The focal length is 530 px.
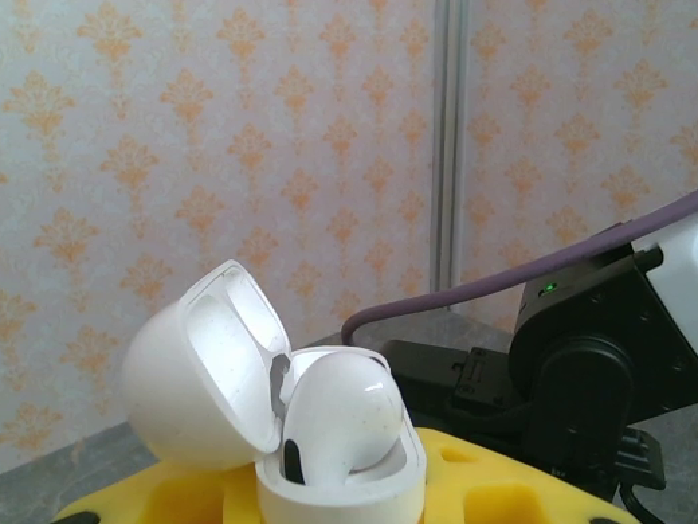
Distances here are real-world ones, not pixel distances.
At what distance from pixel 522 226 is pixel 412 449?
766 millimetres

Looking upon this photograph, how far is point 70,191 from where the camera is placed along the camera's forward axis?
0.500 meters

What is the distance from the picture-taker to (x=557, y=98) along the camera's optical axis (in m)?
0.703

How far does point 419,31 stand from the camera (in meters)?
0.764

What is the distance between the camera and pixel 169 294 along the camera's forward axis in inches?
23.37

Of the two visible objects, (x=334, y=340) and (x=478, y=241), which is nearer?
(x=334, y=340)

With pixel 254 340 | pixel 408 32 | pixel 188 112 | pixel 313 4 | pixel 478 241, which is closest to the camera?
pixel 254 340

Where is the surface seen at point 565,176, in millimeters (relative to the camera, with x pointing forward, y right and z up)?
(721, 294, 116)

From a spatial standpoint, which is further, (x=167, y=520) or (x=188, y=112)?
(x=188, y=112)

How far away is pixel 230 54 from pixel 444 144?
37.5 centimetres

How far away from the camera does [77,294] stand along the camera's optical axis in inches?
20.68

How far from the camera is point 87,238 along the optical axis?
20.48 inches

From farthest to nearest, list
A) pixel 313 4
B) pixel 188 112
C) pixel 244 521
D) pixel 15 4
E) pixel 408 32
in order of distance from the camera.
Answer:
pixel 408 32 → pixel 313 4 → pixel 188 112 → pixel 15 4 → pixel 244 521

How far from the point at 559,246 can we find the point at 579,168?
0.113 metres

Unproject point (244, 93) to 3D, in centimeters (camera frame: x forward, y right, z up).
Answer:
(60.2, -12.0, 19.3)

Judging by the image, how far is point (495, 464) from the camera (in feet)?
0.243

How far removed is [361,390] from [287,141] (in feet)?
2.023

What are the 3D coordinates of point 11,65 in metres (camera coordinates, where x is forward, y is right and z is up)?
(0.445, -0.292, 0.170)

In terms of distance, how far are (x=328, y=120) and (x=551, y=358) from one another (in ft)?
1.799

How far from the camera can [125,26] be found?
0.500 metres

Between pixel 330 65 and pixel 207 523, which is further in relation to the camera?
pixel 330 65

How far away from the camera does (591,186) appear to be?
2.294 feet
